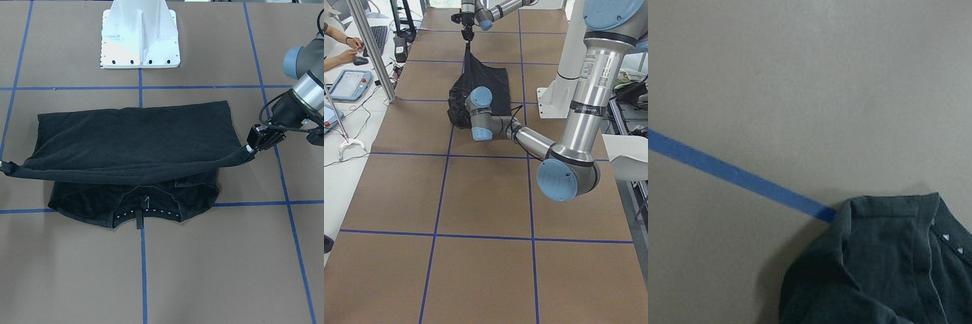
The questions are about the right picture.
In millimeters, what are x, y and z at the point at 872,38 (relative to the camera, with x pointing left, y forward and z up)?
(-47, 358, 92)

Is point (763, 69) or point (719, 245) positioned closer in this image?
point (719, 245)

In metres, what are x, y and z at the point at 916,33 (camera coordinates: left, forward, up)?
(-0.086, 0.385, 0.105)

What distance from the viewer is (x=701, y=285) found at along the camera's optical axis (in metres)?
0.275

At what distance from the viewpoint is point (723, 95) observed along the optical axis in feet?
0.954

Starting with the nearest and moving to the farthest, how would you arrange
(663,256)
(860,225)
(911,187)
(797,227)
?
1. (663,256)
2. (797,227)
3. (860,225)
4. (911,187)

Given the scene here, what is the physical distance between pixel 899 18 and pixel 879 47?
35mm

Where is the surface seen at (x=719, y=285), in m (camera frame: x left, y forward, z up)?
(0.051, 0.280, -0.069)

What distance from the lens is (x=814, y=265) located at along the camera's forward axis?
297mm

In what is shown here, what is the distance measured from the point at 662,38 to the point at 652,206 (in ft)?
0.300

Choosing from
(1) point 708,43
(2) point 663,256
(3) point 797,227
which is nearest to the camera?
(2) point 663,256

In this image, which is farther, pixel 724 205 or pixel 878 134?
pixel 878 134

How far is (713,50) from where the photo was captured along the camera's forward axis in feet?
0.948

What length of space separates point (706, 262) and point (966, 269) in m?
0.222

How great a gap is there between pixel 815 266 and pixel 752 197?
5.6cm

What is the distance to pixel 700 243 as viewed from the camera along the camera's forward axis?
27.6 centimetres

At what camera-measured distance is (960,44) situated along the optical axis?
0.416 meters

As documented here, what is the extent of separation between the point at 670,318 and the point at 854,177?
5.77 inches

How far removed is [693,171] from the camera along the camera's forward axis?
27.7 centimetres

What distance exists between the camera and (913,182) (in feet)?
1.213

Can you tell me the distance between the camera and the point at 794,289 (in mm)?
297

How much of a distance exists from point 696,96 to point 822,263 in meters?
0.124
